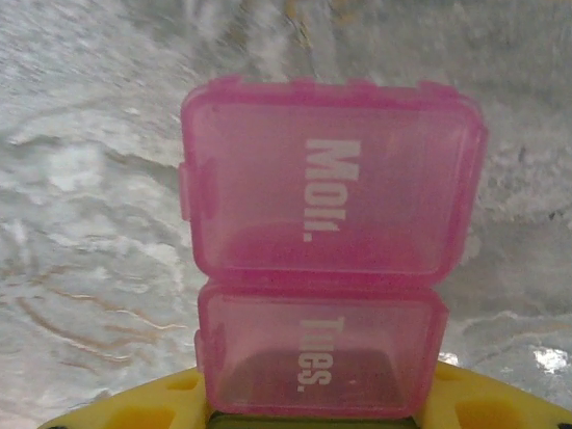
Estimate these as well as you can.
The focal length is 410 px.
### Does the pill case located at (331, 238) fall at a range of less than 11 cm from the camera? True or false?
true

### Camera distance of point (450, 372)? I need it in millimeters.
80 mm

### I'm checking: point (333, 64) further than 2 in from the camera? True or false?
true

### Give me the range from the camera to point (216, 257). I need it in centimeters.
6.1 cm

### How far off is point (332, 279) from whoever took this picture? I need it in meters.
0.061 m

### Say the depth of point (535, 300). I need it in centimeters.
10.6 cm

